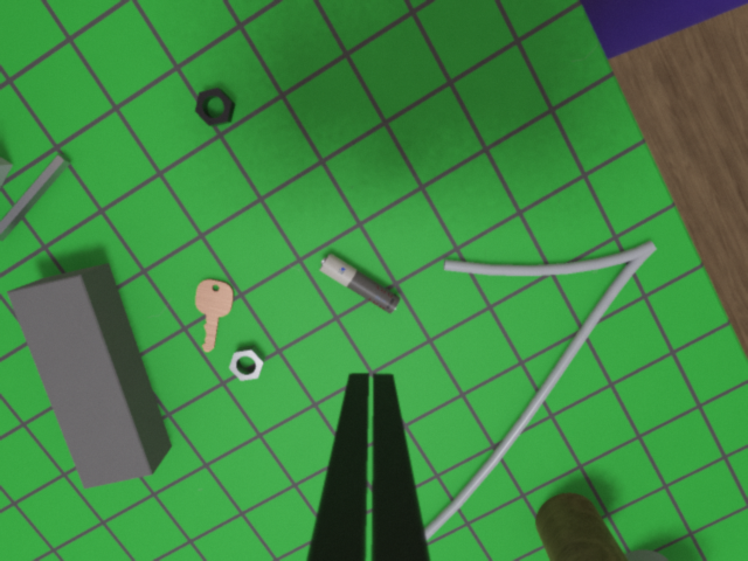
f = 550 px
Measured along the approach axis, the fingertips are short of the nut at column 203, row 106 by 13.7 centimeters.
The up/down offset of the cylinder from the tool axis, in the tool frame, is 14.1 centimeters down.
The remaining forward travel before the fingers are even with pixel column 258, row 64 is 14.6 centimeters.
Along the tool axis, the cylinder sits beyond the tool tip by 8.3 centimeters.
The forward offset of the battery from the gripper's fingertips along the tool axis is 12.2 centimeters.
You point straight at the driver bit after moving 17.0 centimeters to the left and 2.9 centimeters up.
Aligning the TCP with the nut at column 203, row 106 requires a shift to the left.
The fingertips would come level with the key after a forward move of 12.7 centimeters.
